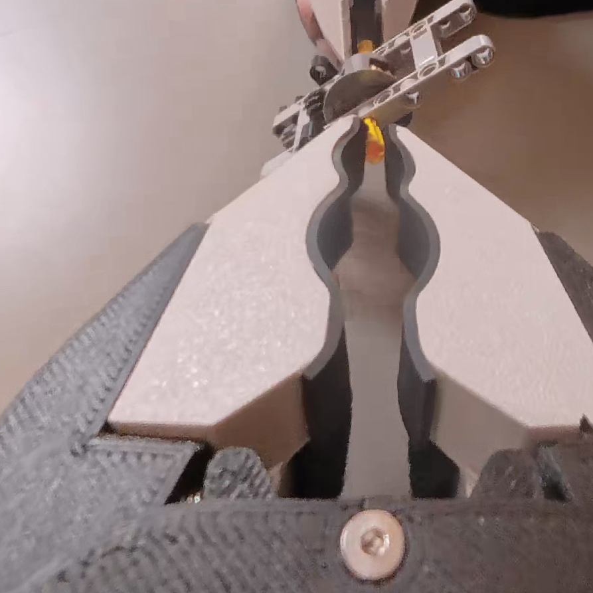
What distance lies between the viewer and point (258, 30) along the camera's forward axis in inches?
10.11

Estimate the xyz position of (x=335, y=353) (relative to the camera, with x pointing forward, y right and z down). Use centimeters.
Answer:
(7.7, 0.6, 0.7)

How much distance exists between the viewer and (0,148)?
204mm

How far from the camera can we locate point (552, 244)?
3.44 inches

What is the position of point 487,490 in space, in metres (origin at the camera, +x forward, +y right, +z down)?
(0.061, 0.021, 0.020)

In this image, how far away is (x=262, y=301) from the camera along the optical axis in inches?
3.34

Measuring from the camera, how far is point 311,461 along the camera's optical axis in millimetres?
166

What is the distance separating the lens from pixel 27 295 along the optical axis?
18.1cm

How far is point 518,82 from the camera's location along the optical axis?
266 mm

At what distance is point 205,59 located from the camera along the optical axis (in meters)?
0.24

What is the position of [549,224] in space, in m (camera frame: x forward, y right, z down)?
(0.220, 0.111, -0.032)

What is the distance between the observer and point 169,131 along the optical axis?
0.713 feet
